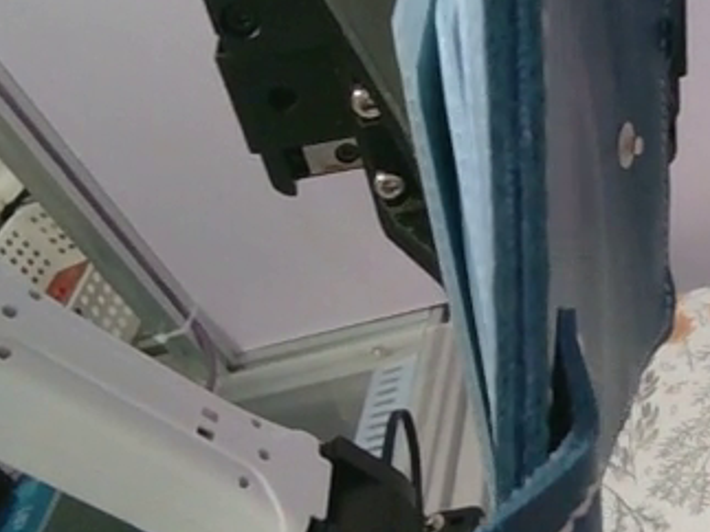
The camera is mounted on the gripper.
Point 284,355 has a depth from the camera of 32.8 inches.
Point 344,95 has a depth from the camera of 8.2 inches.
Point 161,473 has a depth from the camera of 16.0 inches.
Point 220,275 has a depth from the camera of 31.8 inches.
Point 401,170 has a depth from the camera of 8.0 inches.
